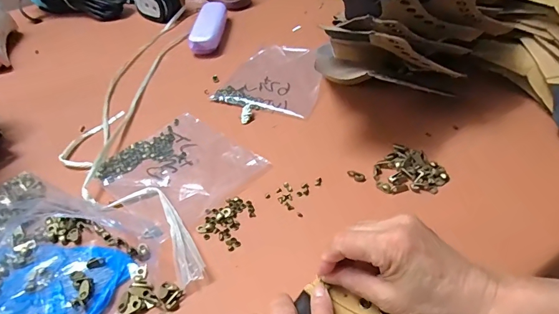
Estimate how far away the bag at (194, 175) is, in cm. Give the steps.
Opposite edges: (96, 177), (269, 163)
Real size ~ 19.5 cm
Apparent size = sqrt((269 - 96)**2 + (177 - 163)**2) = 174 px
Focal length ~ 380 px
Distance from the camera = focal length * real size / apparent size = 380 * 19.5 / 174 = 42.6 cm
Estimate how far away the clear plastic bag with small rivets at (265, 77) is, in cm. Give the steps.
Opposite edges: (217, 89), (314, 107)
Real size ~ 14.0 cm
Apparent size = sqrt((314 - 217)**2 + (107 - 89)**2) = 99 px
Distance from the camera = focal length * real size / apparent size = 380 * 14.0 / 99 = 53.7 cm
